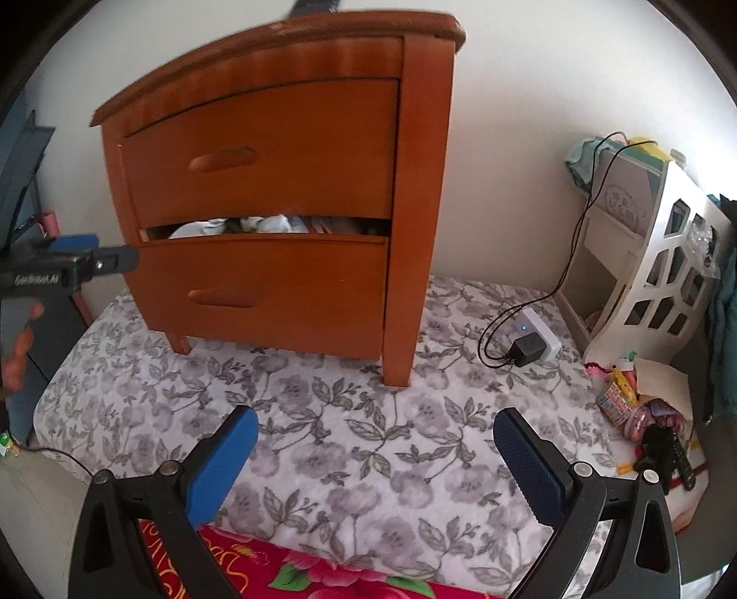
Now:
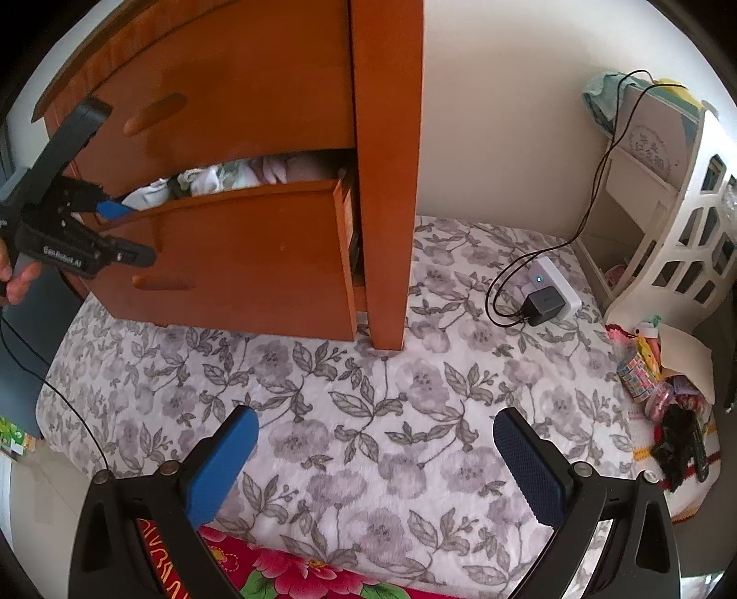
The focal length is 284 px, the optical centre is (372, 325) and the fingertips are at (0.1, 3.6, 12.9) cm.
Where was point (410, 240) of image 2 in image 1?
[424, 291]
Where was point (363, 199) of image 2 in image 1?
[392, 257]
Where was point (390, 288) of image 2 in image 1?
[405, 329]
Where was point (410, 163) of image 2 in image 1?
[429, 234]
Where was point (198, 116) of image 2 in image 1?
[265, 173]
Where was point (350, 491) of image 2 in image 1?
[366, 502]
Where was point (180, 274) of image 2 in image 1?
[237, 294]
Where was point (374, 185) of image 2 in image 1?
[401, 248]
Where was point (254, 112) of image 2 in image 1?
[313, 179]
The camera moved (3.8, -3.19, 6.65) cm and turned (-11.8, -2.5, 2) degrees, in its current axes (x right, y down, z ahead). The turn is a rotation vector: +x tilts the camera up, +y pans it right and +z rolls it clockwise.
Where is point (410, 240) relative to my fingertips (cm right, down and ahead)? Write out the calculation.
In image 1: (424, 291)
Lens distortion: small
With the camera's turn undone = (424, 291) rotated by (11.8, 2.5, -2) degrees = (437, 226)
Disparity in x = 437 − 410 = 27 px
Pixels from centre = 437 − 372 = 65 px
Depth = (focal length × move right − pixels from centre × move ahead) ÷ disparity = (284 × 3.8 − 65 × 6.65) ÷ 27 = (1079.2 − 432.25) ÷ 27 = 646.95 ÷ 27 = 24.0 cm
Right of the camera ≈ 3.3 cm
Down from the camera ≈ -7.4 cm
From the fingertips = (right, down, depth) − fingertips = (3.3, -7.4, 24.0) − (0.1, 3.6, 12.9) = (3.2, -11.0, 11.1) cm
Between the fingers? no
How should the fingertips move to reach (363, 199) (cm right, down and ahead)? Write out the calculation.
In image 1: (392, 257)
Lens distortion: small
With the camera's turn undone = (392, 257) rotated by (11.8, 2.5, -2) degrees = (403, 190)
Disparity in x = 403 − 363 = 40 px
Pixels from centre = 403 − 372 = 31 px
Depth = (focal length × move right − pixels from centre × move ahead) ÷ disparity = (284 × 3.8 − 31 × 6.65) ÷ 40 = (1079.2 − 206.15) ÷ 40 = 873.05 ÷ 40 = 21.8 cm
Right of the camera ≈ -0.8 cm
Down from the camera ≈ -10.4 cm
From the fingertips = (right, down, depth) − fingertips = (-0.8, -10.4, 21.8) − (0.1, 3.6, 12.9) = (-0.9, -14.0, 8.9) cm
Between the fingers? no
